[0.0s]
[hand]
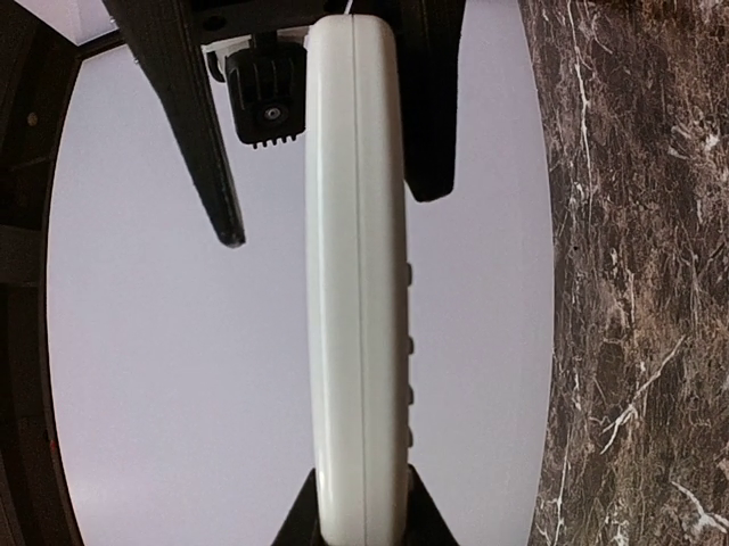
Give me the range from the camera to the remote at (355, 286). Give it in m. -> roughly 0.058 meters
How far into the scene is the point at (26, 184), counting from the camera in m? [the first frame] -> roughly 2.045 meters
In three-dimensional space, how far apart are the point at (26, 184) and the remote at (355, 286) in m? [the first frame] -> roughly 3.131 meters
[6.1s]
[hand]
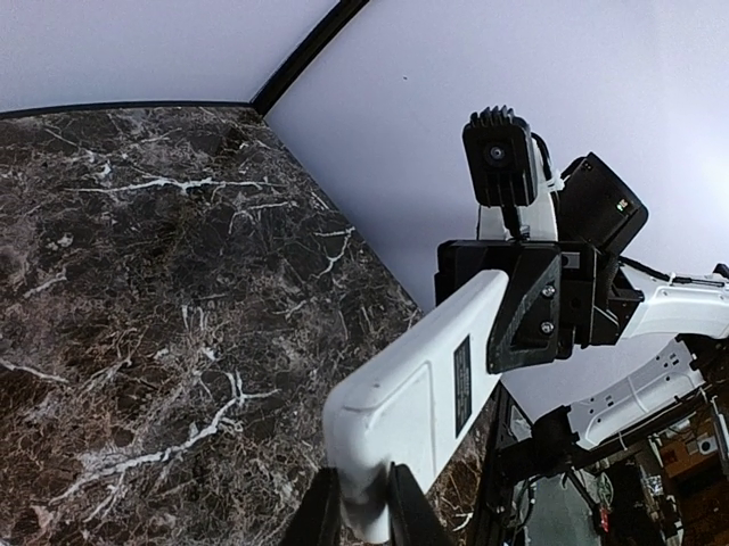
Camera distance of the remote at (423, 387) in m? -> roughly 0.103 meters
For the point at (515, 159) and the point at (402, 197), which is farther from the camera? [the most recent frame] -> the point at (402, 197)
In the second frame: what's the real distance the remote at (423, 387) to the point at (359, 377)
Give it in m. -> roughly 0.020 meters
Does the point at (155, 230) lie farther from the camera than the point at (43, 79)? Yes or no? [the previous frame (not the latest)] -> no
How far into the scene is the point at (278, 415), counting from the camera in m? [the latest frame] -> roughly 0.340 meters
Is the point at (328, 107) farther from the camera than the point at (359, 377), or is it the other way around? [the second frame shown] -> the point at (328, 107)
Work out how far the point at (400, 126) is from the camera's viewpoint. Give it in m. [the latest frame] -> roughly 0.656 meters
